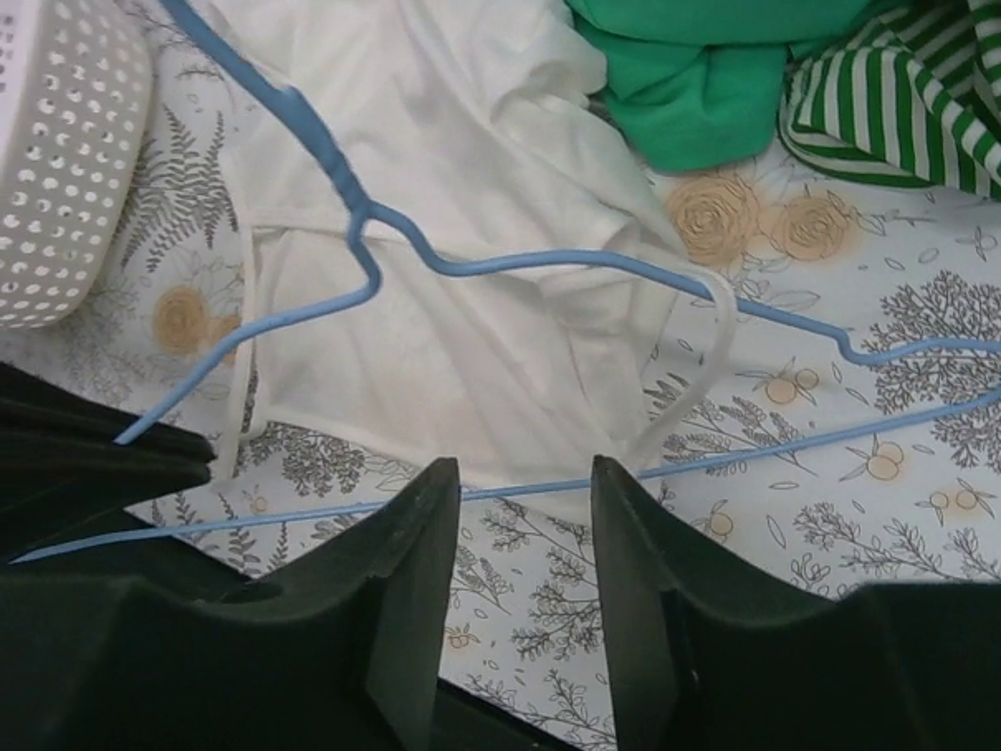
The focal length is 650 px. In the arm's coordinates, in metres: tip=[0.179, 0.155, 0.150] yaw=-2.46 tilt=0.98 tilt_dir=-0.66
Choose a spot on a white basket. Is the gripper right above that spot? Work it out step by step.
White basket: at (75, 62)
Where the gripper would land: (633, 454)
Error right in the picture ~ -0.264 m
Error up in the picture ~ 0.191 m
Picture right, in the arm's axes = (cos(yaw), sin(yaw)) = (cos(-2.46), sin(-2.46)) = (-0.777, -0.630)
Picture up, in the arm's axes = (-sin(yaw), cos(yaw)) = (0.630, -0.777)
Move = error right * picture right + error up * picture up = -0.264 * (-0.777, -0.630) + 0.191 * (0.630, -0.777) = (0.325, 0.018) m
Target = tip + move = (0.179, 0.155) + (0.325, 0.018) = (0.504, 0.173) m
Length of the move = sqrt(0.325**2 + 0.018**2) = 0.325 m
Lined up (within 0.02 m)? 0.325 >= 0.02, so no
